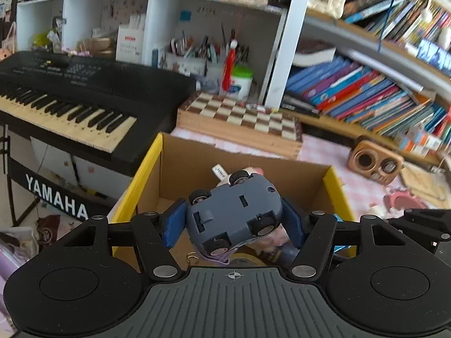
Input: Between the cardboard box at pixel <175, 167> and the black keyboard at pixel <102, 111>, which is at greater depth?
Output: It would be the black keyboard.
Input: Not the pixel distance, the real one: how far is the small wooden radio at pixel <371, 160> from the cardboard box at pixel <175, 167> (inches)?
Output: Just about 17.5 in.
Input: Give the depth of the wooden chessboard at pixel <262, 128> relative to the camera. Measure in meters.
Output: 0.513 m.
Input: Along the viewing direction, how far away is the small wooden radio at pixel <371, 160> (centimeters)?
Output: The small wooden radio at pixel <371, 160> sits about 49.8 cm away.
